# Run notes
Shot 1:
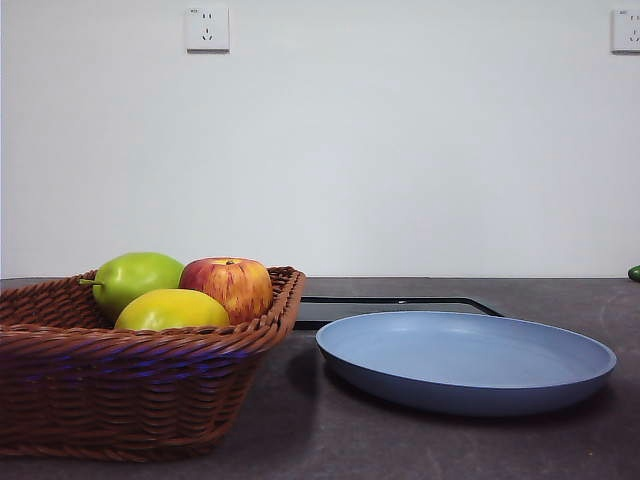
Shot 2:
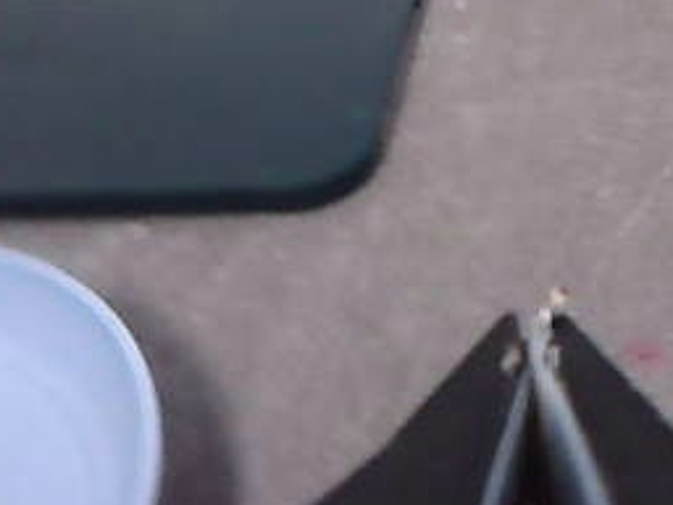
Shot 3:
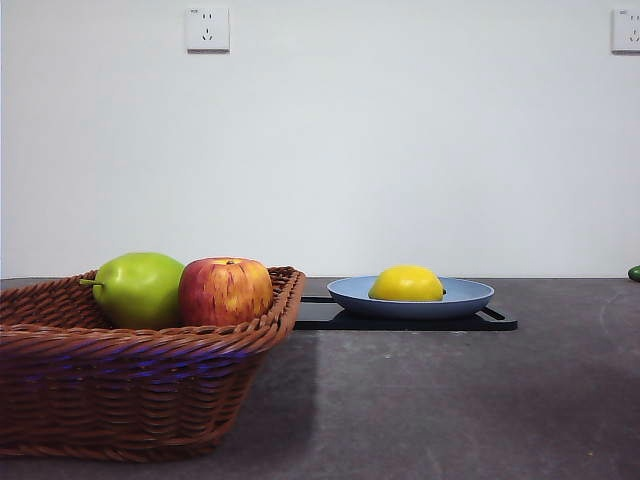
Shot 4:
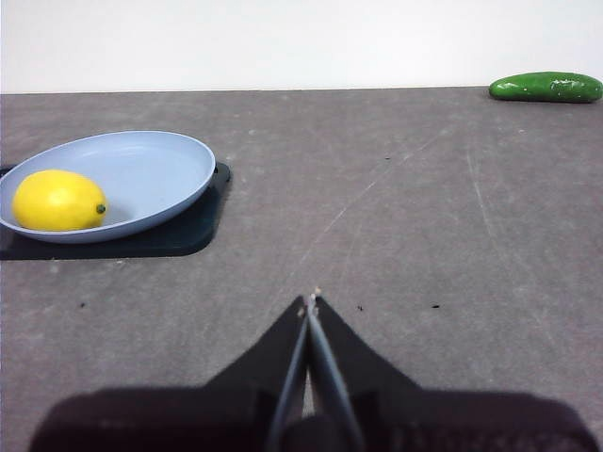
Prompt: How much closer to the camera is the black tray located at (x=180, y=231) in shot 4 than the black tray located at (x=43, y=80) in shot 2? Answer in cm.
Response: 7 cm

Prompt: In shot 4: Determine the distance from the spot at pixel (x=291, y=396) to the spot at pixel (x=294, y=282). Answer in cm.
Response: 23 cm

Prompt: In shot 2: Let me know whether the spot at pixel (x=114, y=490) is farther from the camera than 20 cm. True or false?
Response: true

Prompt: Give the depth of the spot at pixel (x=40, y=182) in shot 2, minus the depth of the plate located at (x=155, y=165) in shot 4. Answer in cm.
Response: -7 cm

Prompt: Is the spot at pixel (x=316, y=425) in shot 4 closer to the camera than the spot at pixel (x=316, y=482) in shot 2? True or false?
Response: true

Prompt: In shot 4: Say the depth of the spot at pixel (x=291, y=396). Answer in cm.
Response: 9 cm

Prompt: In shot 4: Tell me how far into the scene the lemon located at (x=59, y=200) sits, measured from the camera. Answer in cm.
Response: 33 cm

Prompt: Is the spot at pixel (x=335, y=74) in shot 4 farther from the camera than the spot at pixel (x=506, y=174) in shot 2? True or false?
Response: true

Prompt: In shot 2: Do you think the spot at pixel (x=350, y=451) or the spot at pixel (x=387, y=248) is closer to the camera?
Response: the spot at pixel (x=350, y=451)

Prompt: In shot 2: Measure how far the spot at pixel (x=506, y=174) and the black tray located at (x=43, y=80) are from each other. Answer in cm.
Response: 18 cm

